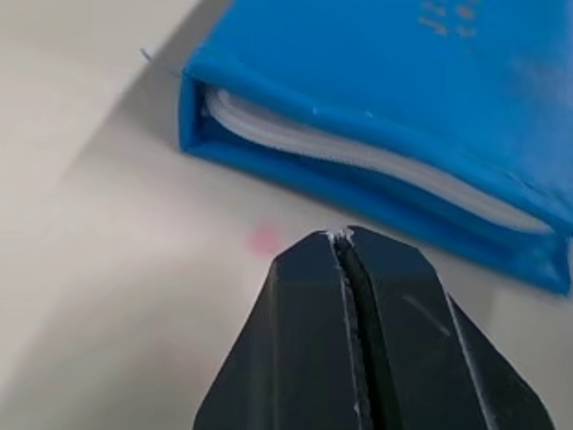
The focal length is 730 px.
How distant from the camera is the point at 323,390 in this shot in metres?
0.063

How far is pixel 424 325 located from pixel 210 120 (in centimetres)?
7.1

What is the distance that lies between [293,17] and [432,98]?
0.098ft

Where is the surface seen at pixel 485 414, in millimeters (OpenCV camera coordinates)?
(17, 17, 63)

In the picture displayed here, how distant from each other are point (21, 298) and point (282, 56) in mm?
59

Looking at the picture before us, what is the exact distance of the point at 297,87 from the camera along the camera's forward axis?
0.121m

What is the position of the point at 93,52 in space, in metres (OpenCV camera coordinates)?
(-0.039, -0.032, 0.144)

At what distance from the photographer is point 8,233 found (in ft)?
0.371

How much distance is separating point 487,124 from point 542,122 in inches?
0.49

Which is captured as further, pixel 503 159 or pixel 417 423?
pixel 503 159

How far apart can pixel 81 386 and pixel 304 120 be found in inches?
2.11

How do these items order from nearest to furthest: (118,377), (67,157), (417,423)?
(417,423), (118,377), (67,157)

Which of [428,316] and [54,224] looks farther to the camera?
[54,224]

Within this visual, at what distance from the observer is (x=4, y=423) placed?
9.5cm

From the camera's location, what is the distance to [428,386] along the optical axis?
0.064 m

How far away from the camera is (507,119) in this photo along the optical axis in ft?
0.428

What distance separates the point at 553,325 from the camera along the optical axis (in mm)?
130

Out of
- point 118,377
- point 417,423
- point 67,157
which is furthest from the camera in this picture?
point 67,157

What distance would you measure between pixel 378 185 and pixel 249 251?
0.026m

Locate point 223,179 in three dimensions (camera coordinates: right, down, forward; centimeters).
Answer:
(-1.1, -0.6, 13.2)

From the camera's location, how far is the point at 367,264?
0.266 feet

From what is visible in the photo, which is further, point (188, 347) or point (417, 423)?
point (188, 347)

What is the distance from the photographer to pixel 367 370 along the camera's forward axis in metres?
0.067
